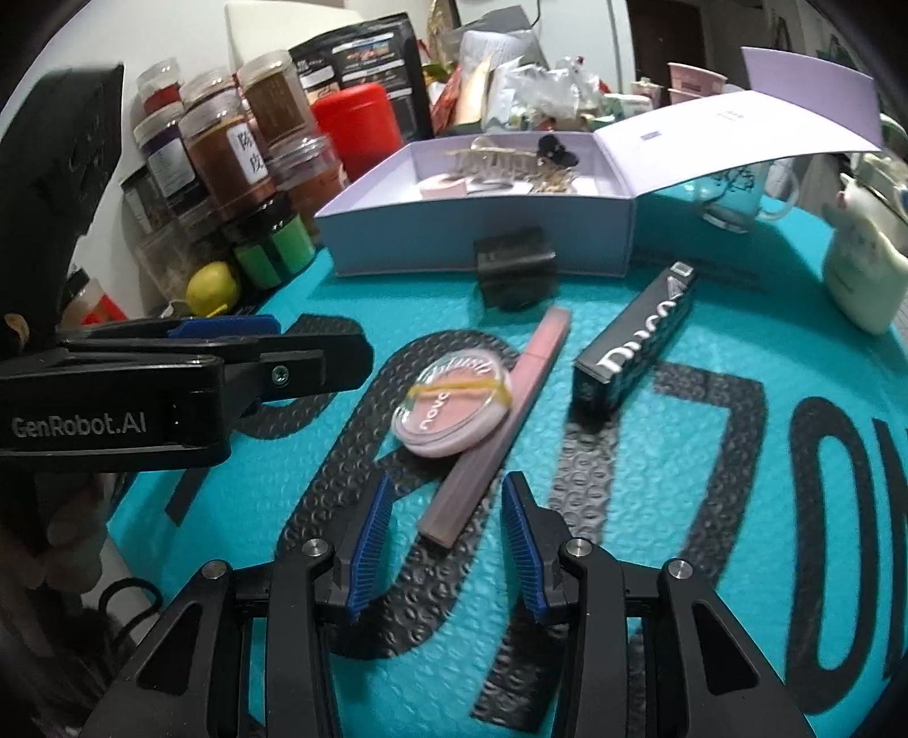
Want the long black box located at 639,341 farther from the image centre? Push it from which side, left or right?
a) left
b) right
a) left
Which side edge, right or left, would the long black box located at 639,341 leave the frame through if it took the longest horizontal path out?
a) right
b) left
b) left
